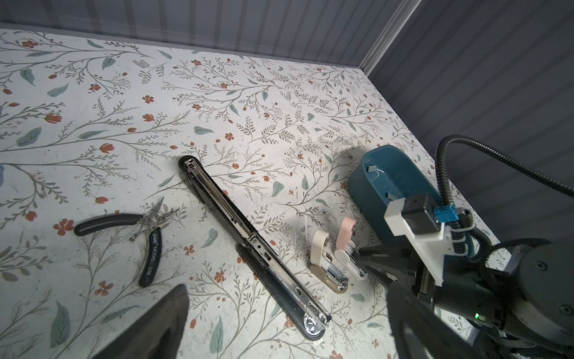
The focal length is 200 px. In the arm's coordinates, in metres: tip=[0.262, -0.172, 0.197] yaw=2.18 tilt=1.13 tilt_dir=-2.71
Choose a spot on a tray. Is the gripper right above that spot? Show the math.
Tray: pixel (366, 187)
Where the gripper would land: (229, 320)
Error right in the picture ≈ 0.206 m
Error up in the picture ≈ 0.188 m
Picture right, in the arm's axes = (cos(yaw), sin(yaw)) = (cos(2.18), sin(2.18)) = (-0.572, 0.820)
Picture up, in the arm's axes = (-sin(yaw), cos(yaw)) = (-0.820, -0.572)
Move = error right · picture right + error up · picture up = 0.206 · (-0.572, 0.820) + 0.188 · (-0.820, -0.572) = (-0.272, 0.061) m
Target = tip + move = (0.262, -0.172) + (-0.272, 0.061) = (-0.010, -0.111) m
Length of the move = √((-0.272)² + 0.061²) = 0.279 m
Lined up (within 0.02 m)? 0.279 ≥ 0.02, so no
